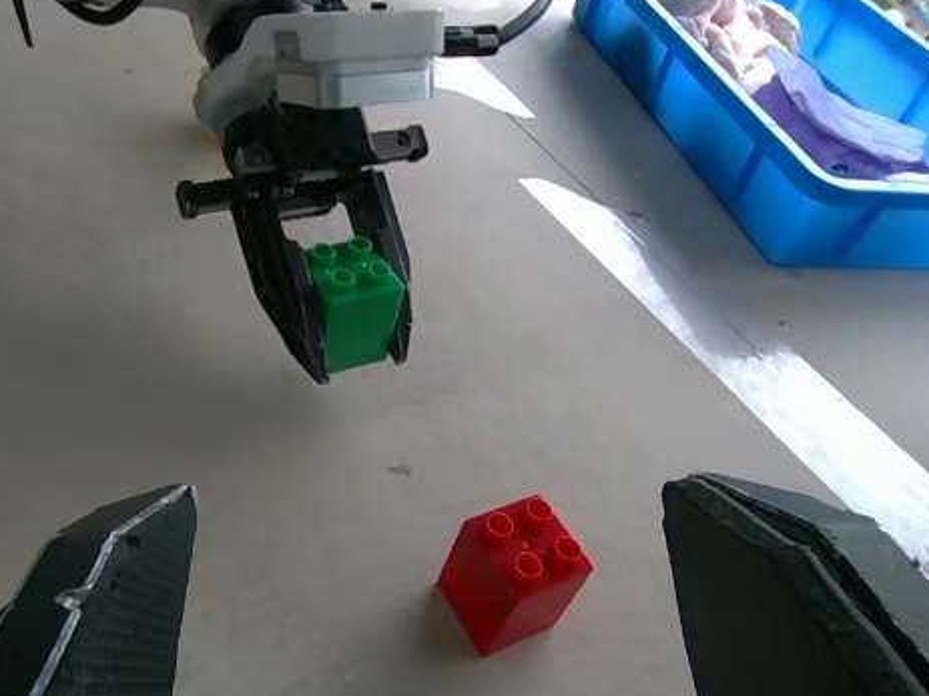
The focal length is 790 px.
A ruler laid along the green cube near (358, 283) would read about 46 mm.
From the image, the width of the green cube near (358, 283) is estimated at 30 mm.
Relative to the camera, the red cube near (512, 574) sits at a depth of 230 mm.
